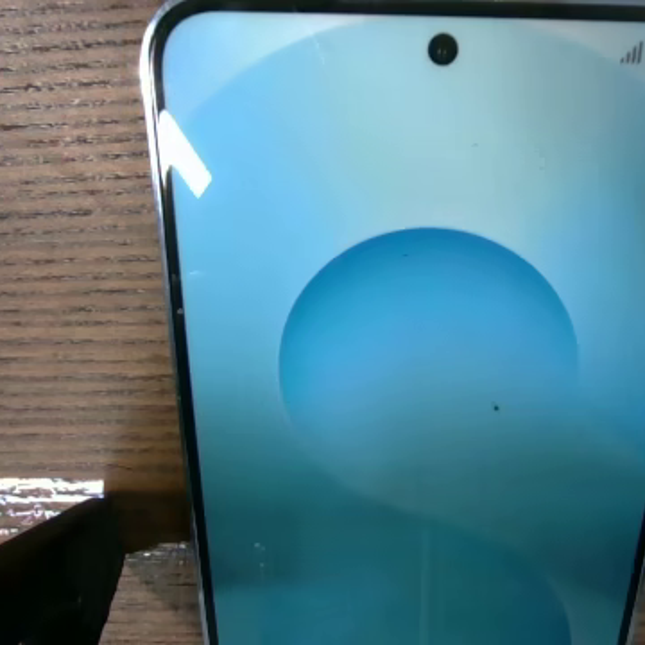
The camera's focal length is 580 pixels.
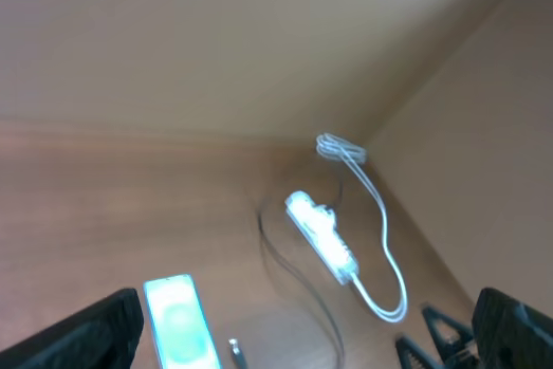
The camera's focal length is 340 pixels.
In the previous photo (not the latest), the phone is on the right.
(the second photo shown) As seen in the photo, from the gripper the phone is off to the left.
